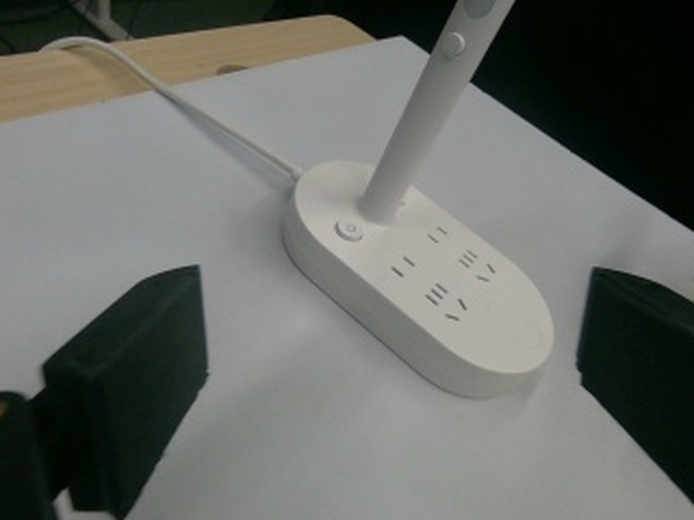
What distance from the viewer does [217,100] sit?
1.199 feet

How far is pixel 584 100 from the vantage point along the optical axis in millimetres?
616

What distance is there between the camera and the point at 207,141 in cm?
32.8

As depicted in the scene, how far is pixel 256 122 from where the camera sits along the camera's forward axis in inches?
14.27

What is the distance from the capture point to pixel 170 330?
79 millimetres

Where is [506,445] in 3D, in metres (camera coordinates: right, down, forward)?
(0.085, 0.099, 0.249)

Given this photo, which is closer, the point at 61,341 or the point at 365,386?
the point at 61,341

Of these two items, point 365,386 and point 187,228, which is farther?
point 187,228

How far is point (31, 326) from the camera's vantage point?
206 millimetres

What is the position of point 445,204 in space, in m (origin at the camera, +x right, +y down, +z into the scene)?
(0.079, -0.044, 0.375)

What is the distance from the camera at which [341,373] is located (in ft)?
0.80

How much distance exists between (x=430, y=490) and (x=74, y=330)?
17.9 centimetres

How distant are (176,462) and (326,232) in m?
0.13

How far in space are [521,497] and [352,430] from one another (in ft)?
0.30

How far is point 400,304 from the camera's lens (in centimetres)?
24.6

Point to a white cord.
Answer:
(239, 137)

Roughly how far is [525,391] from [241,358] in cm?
16.7

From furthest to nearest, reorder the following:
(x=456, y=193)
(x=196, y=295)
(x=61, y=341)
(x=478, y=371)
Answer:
(x=456, y=193), (x=478, y=371), (x=61, y=341), (x=196, y=295)
